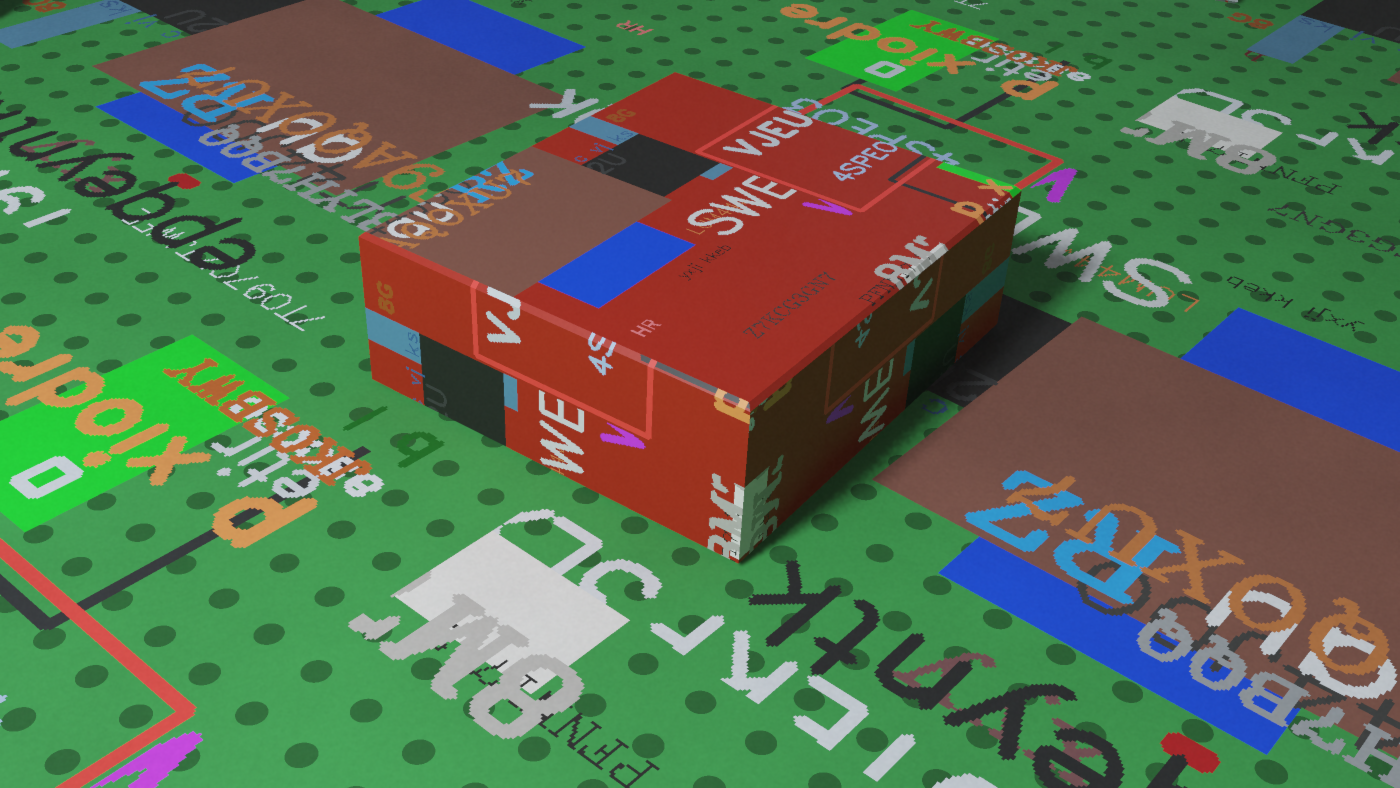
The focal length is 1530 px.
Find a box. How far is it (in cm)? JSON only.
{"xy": [689, 301], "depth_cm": 22.3}
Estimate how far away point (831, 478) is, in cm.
23.7
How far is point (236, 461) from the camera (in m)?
0.233
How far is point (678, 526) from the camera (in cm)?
22.2
